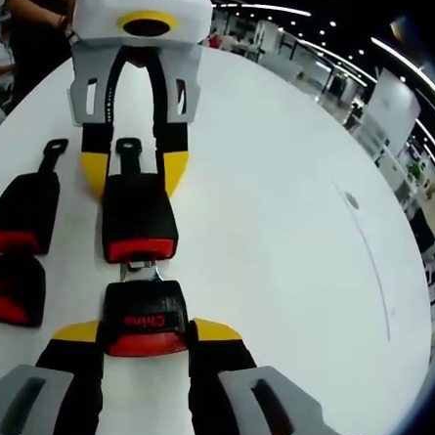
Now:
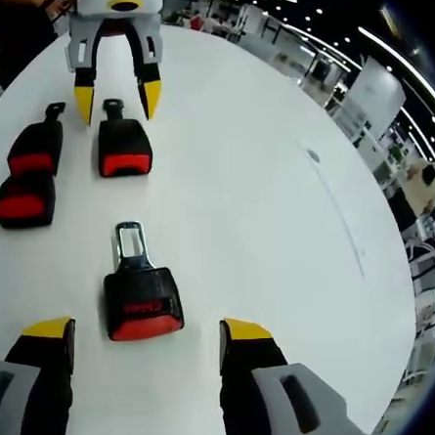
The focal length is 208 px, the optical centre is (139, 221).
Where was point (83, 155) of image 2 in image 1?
[85, 224]
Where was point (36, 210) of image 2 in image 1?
[19, 317]
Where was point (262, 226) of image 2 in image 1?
[300, 314]
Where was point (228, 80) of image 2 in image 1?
[257, 108]
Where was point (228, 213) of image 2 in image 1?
[264, 305]
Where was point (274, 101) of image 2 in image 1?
[305, 131]
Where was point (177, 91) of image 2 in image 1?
[204, 125]
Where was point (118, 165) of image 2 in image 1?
[129, 250]
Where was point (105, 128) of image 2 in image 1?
[114, 188]
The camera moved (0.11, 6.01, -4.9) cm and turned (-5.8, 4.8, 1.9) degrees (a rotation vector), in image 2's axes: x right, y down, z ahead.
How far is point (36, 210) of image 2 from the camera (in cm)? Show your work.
Match in image 1: (19, 317)
Lens distortion: too large to triangulate
Depth ≈ 15.5 cm
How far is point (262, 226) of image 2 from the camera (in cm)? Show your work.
Match in image 1: (300, 314)
Lens distortion: too large to triangulate
Depth ≈ 20.2 cm
